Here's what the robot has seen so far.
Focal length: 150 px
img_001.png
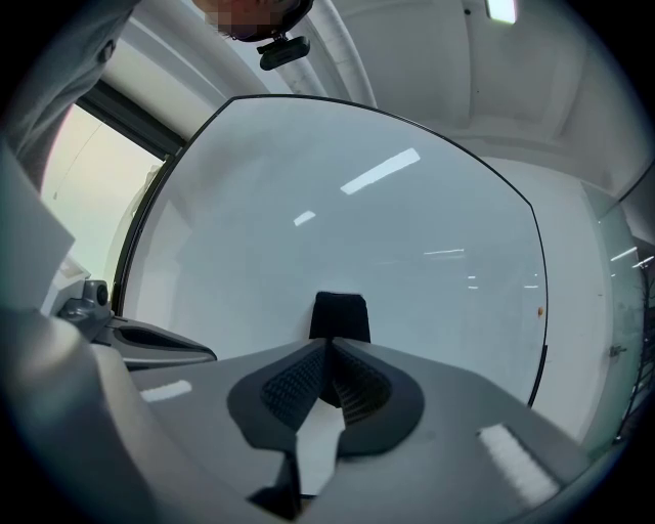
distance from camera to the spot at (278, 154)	9.6 inches
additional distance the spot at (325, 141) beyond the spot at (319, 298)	3.7 inches
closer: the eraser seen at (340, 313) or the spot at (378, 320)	The eraser seen at (340, 313)
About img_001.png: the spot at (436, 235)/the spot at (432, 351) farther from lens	The spot at (436, 235)
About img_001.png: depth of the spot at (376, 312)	7.7 inches
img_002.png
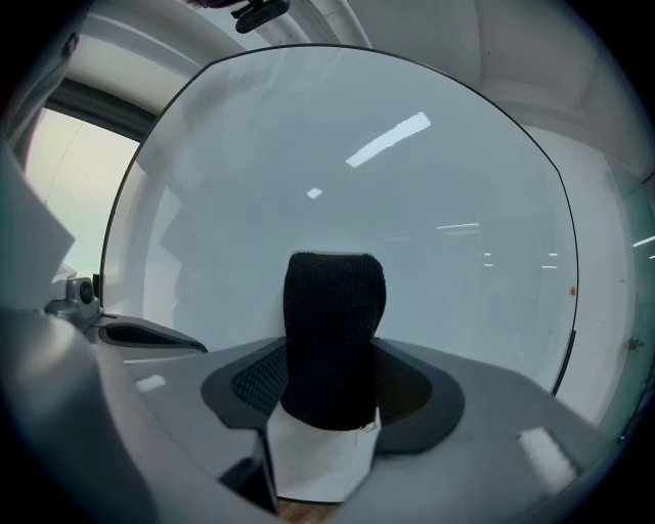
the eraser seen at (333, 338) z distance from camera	3.4 inches
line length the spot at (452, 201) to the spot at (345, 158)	4.5 inches
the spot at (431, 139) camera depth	5.4 inches
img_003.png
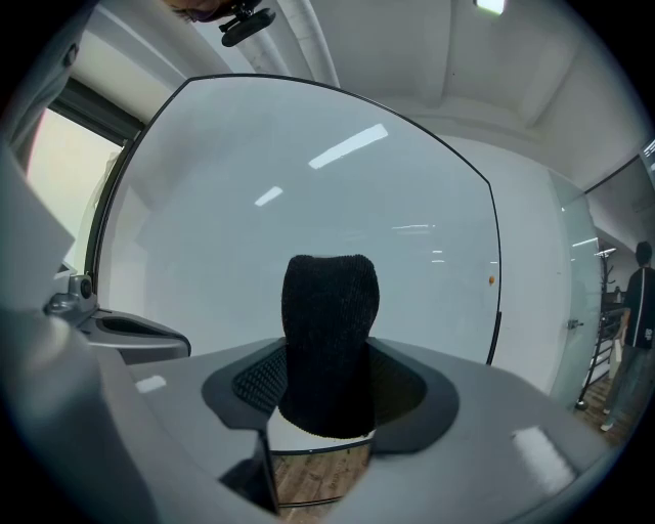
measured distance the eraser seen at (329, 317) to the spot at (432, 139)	26.2 inches
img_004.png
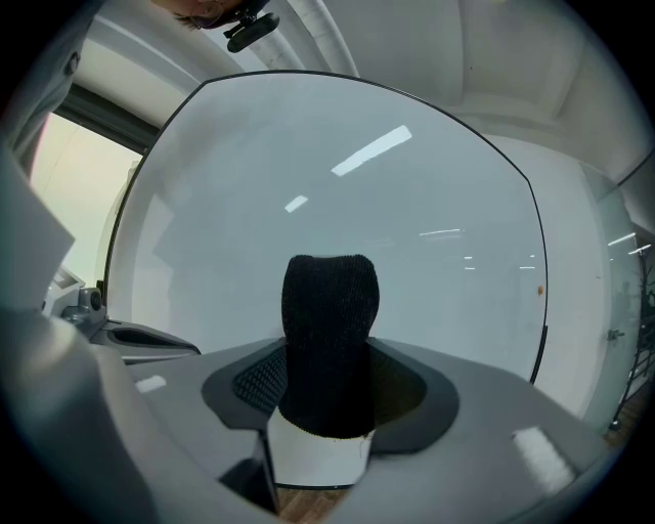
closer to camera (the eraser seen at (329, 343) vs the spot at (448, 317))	The eraser seen at (329, 343)
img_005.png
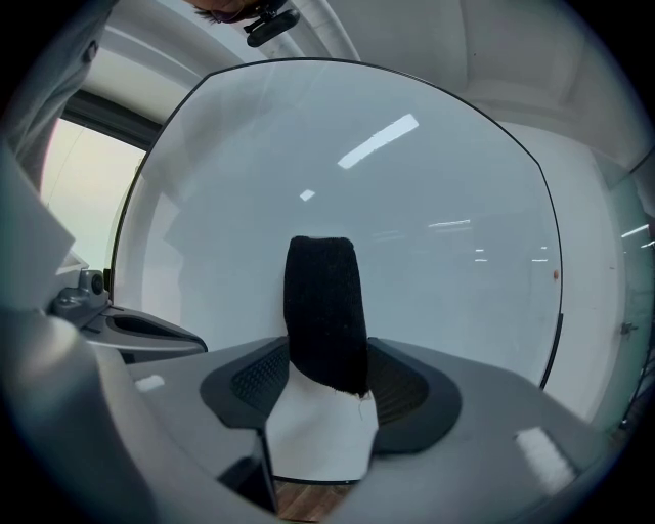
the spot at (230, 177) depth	6.5 inches
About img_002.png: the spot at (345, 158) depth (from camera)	5.0 inches
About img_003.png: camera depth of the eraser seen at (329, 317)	3.6 inches
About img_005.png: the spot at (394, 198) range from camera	6.8 inches
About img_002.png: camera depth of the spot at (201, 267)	4.5 inches
